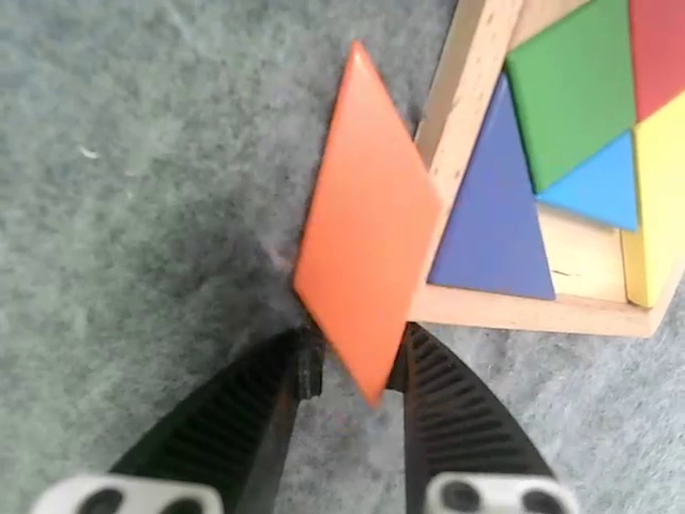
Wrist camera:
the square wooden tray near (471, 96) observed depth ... 10.1 cm
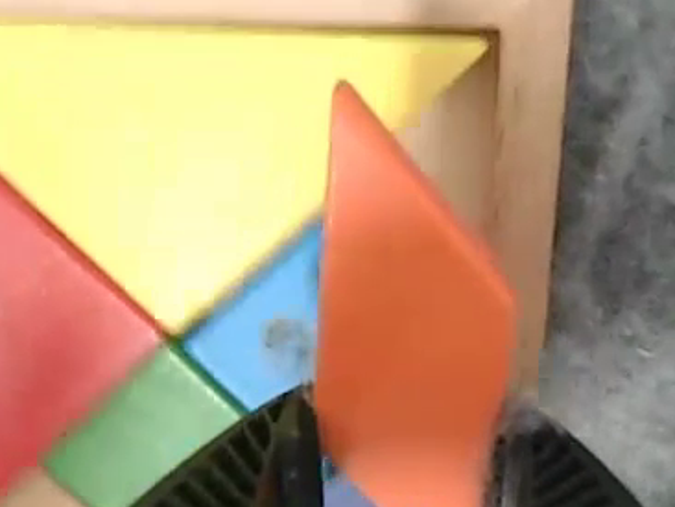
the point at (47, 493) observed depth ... 15.9 cm
